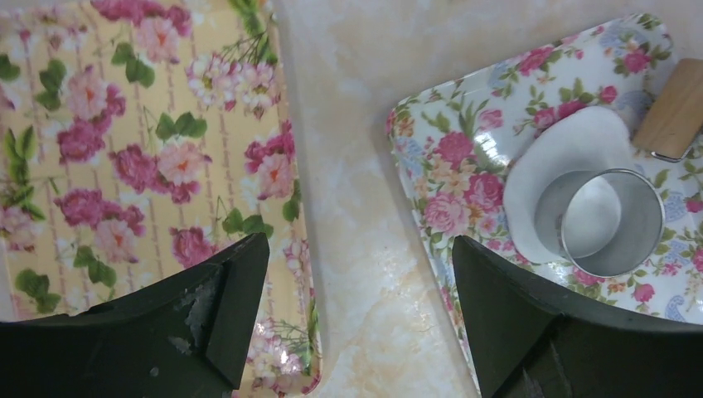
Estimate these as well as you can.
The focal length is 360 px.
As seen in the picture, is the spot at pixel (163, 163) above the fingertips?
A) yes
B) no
A)
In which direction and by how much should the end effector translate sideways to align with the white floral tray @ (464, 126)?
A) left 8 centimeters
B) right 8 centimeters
B)
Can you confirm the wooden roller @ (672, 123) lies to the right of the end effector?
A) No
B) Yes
B)
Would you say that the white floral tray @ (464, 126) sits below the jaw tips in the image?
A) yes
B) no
B)
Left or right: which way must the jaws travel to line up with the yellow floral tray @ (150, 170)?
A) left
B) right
A)
